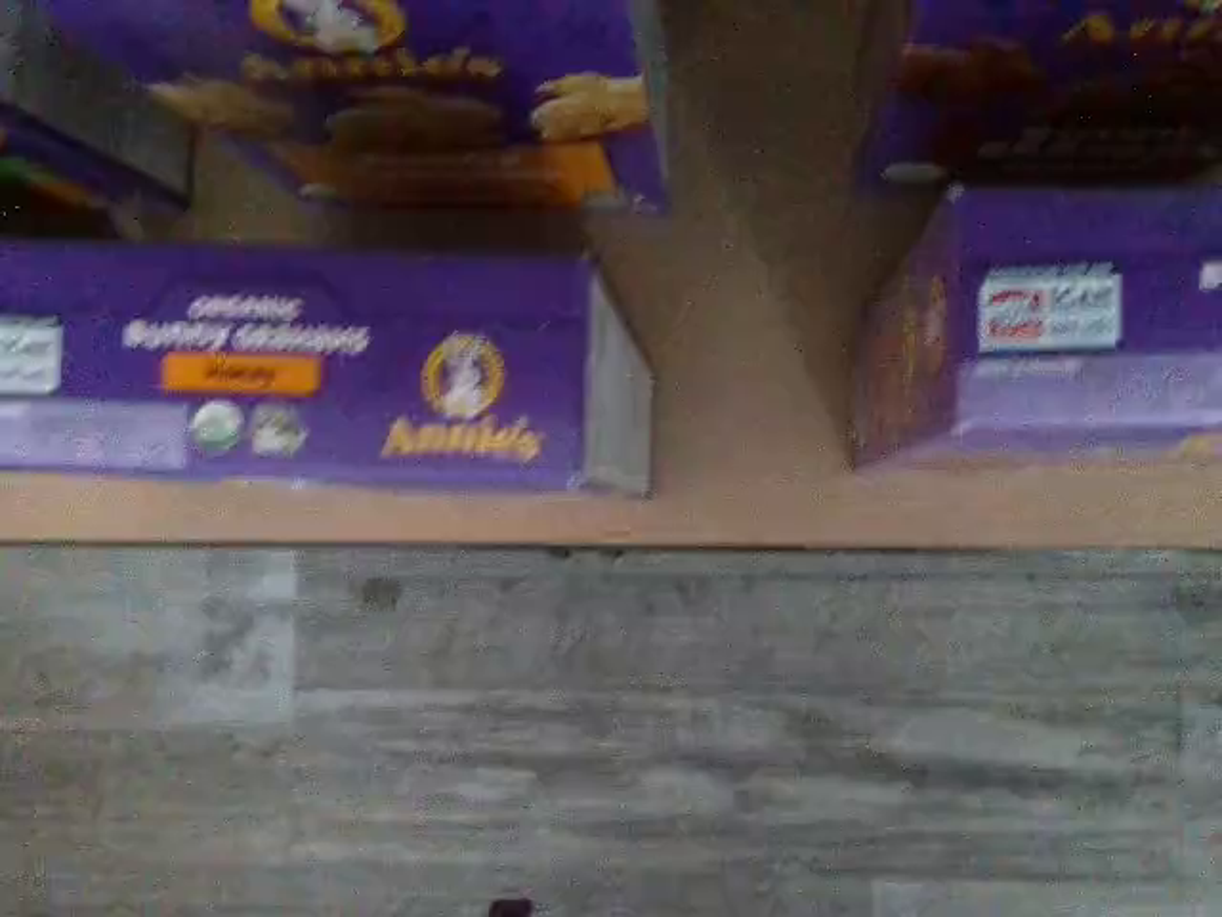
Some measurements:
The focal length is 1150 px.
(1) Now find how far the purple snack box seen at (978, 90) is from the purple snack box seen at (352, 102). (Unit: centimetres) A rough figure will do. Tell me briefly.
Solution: approx 17 cm
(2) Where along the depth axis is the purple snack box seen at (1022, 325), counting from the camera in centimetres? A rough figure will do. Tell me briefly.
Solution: The purple snack box seen at (1022, 325) sits about 22 cm away.
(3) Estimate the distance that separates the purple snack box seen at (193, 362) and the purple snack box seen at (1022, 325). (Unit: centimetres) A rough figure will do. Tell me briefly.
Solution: 16 cm
